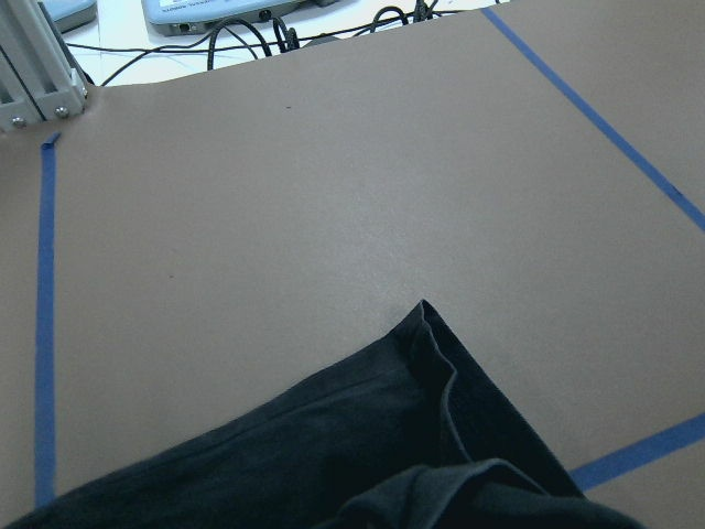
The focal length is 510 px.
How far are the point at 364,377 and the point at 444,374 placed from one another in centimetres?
4.1

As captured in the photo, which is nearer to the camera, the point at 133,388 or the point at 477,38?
the point at 133,388

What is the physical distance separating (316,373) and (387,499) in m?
0.079

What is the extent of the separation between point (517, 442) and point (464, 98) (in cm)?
27.6

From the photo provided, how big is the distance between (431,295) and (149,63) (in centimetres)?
54.2

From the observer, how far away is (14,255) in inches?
12.88

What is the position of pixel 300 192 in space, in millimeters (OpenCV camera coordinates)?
(-37, -49, 352)

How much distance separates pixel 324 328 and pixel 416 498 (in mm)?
111

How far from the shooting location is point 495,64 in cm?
43.7

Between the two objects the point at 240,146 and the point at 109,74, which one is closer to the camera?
the point at 240,146

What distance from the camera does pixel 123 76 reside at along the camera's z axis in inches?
25.05

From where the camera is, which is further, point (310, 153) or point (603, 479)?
point (310, 153)

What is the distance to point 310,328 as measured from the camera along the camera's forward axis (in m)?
0.286

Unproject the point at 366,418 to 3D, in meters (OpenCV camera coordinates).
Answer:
(0.006, 0.077, 0.252)

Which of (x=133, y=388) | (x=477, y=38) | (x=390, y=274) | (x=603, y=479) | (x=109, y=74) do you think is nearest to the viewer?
(x=603, y=479)

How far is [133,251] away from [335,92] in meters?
0.207

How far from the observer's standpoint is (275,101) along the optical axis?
41.6 cm

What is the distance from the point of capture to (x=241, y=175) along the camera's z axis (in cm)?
36.4

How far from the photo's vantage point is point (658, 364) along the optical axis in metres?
0.265

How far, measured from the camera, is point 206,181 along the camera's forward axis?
0.362m

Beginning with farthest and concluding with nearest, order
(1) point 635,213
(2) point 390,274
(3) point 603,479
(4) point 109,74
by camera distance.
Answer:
(4) point 109,74
(1) point 635,213
(2) point 390,274
(3) point 603,479

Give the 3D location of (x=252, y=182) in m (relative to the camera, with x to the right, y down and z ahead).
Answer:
(-0.071, -0.057, 0.360)

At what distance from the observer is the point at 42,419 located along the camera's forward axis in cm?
26.0
